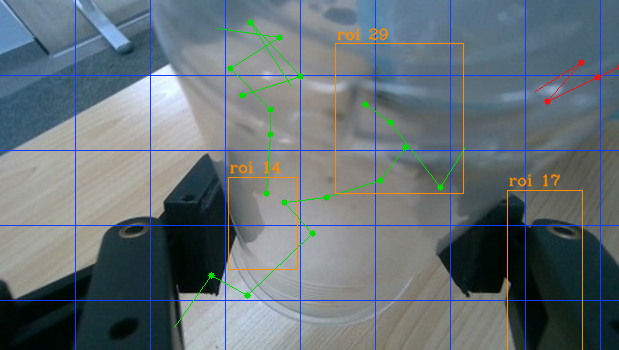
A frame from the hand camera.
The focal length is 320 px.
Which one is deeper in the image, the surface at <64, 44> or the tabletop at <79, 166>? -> the surface at <64, 44>
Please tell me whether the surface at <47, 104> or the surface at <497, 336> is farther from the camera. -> the surface at <47, 104>
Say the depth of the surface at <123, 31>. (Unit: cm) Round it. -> around 143 cm
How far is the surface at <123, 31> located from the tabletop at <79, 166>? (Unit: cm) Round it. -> around 144 cm
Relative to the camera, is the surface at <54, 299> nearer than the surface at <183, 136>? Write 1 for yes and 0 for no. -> 1
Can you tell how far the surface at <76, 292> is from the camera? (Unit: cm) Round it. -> around 7 cm
